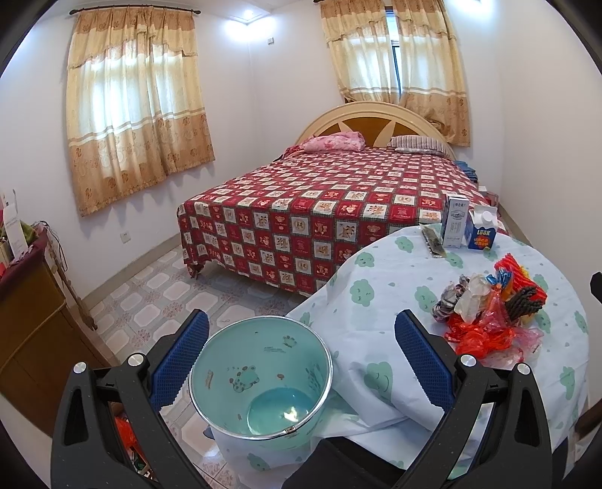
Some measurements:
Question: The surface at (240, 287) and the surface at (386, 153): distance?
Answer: Best guess: 175.1 cm.

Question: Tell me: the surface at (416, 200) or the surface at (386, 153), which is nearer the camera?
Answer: The surface at (416, 200), by the look of it.

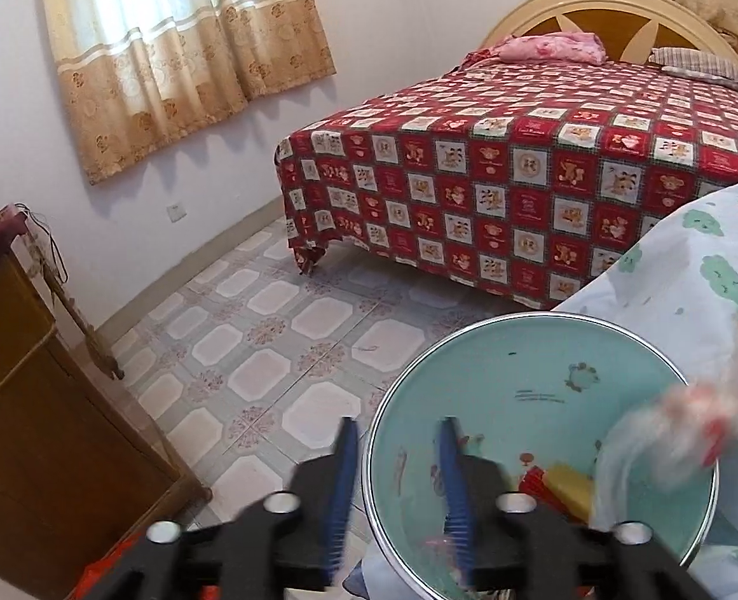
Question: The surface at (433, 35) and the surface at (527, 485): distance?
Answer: Best guess: 311.7 cm.

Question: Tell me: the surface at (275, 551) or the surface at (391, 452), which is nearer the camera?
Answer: The surface at (275, 551), by the look of it.

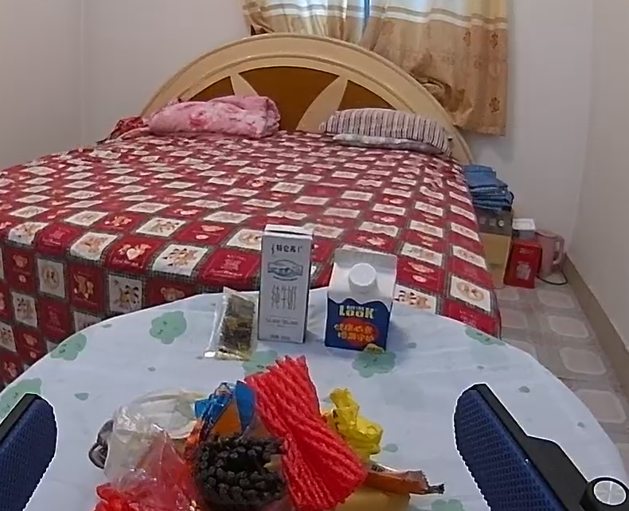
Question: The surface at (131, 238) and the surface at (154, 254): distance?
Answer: Best guess: 7.8 cm.

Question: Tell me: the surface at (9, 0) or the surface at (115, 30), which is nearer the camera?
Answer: The surface at (9, 0), by the look of it.

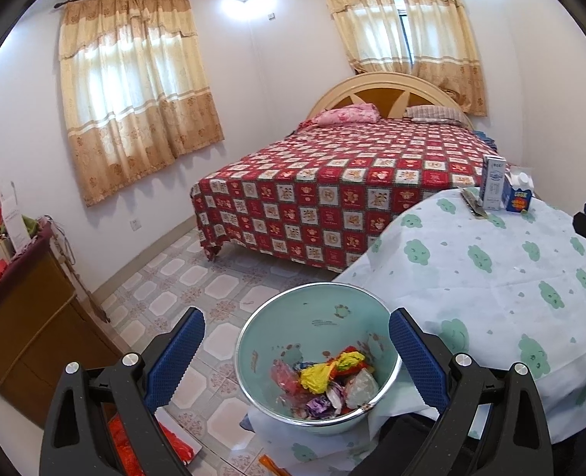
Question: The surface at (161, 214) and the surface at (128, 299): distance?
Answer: Best guess: 83.0 cm.

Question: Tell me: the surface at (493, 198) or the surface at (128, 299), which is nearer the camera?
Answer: The surface at (493, 198), by the look of it.

